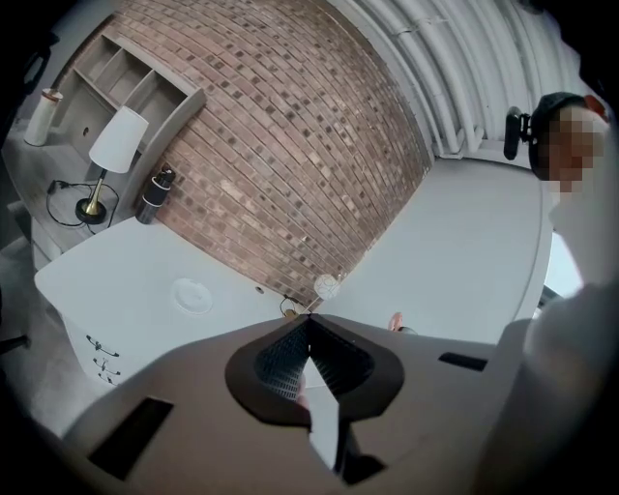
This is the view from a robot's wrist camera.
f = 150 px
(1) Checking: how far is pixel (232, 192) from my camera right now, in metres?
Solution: 0.633 m
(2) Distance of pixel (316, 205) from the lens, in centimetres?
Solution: 82.5 cm
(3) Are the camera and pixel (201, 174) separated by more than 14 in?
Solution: Yes
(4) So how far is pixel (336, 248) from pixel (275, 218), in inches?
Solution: 18.6 in
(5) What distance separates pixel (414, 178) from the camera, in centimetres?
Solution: 107.8 cm
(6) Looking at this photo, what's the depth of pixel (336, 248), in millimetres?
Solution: 1005 mm
